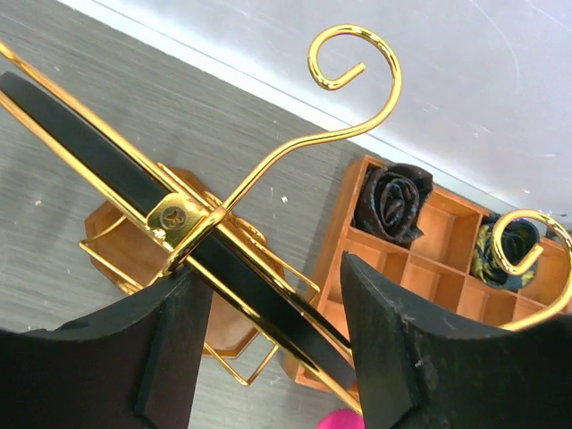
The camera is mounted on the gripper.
the point at column 233, row 264 camera range: 122 mm
the point at column 402, row 279 camera range: 406 mm
the point at column 197, row 33 camera range: 396 mm
the point at column 378, row 236 camera range: 397 mm
the point at column 270, row 42 camera range: 372 mm
the point at column 367, row 44 camera range: 328 mm
the point at column 467, row 214 distance from viewpoint: 456 mm
estimated 3D distance, the point at column 270, row 42 to the point at column 467, row 214: 325 mm
